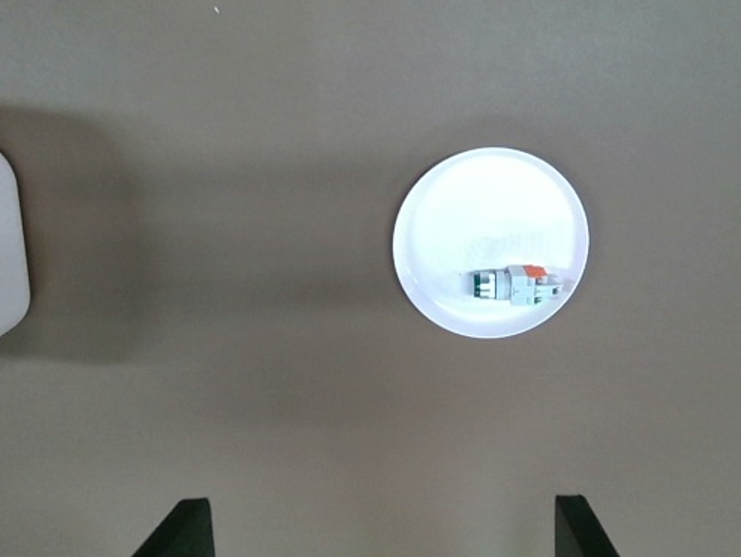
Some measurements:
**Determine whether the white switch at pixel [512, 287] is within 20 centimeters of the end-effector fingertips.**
no

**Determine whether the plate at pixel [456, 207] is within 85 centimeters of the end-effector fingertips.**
yes

